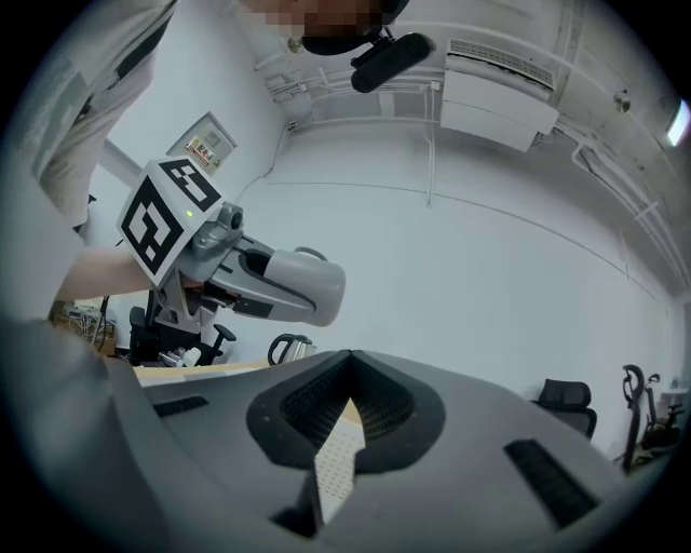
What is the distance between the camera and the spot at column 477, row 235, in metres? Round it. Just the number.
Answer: 0.92
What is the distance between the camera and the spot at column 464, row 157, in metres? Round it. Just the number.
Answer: 1.14
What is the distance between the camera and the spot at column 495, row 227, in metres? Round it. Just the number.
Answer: 0.90
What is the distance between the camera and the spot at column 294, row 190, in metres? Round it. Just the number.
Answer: 1.49
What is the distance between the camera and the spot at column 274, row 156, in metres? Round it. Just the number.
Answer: 1.76
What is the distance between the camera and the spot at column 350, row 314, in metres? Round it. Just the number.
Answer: 0.98
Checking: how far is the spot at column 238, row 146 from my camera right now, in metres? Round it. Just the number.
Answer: 1.33
